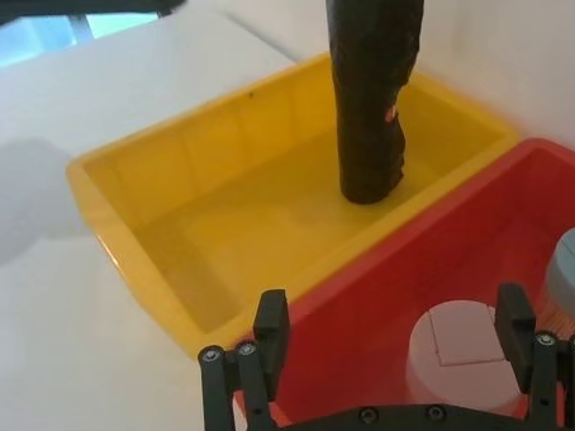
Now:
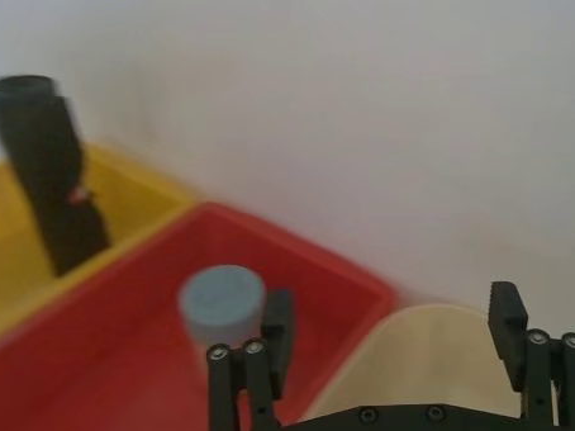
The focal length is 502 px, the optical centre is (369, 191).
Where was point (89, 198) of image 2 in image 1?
[395, 117]
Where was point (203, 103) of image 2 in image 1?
[563, 9]
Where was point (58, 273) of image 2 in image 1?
[351, 198]
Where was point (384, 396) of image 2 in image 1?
out of view
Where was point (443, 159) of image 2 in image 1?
out of view
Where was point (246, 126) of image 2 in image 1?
out of view
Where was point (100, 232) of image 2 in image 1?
[398, 156]
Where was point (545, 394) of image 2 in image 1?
on the gripper
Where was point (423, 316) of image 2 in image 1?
out of view
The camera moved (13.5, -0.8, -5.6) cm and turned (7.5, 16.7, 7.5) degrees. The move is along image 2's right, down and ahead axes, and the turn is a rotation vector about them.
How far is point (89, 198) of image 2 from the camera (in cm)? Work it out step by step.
Same point in image 1: (395, 117)
Lens distortion: small
Corrected for the turn = (395, 117) rotated by (-7.5, -16.7, -7.5) degrees = (241, 189)
Disparity in x = 241 − 89 = 152 px
Pixels from centre = 241 − 369 = -128 px
Depth = (focal length × move right − pixels from centre × move ahead) ÷ disparity = (502 × 13.5 − (-128) × (-5.6)) ÷ 152 = (6777 − 716.8) ÷ 152 = 6060.2 ÷ 152 = 39.9 cm
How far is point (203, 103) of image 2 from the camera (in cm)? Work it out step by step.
Same point in image 1: (563, 9)
Lens distortion: small
Corrected for the turn = (563, 9) rotated by (-7.5, -16.7, -7.5) degrees = (386, 77)
Disparity in x = 386 − 203 = 183 px
Pixels from centre = 386 − 369 = 17 px
Depth = (focal length × move right − pixels from centre × move ahead) ÷ disparity = (502 × 13.5 − 17 × (-5.6)) ÷ 183 = (6777 − (-95.2)) ÷ 183 = 6872.2 ÷ 183 = 37.6 cm
